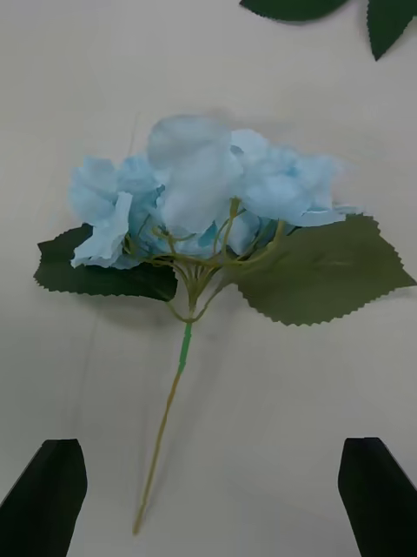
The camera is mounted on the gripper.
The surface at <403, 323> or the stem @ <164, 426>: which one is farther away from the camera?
stem @ <164, 426>

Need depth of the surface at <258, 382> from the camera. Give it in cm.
23.1

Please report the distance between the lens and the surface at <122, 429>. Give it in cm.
25.4

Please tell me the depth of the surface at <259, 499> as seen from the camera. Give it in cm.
23.3

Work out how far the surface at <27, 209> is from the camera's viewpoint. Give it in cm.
26.9

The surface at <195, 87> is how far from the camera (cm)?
23.7

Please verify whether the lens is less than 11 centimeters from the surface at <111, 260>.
No

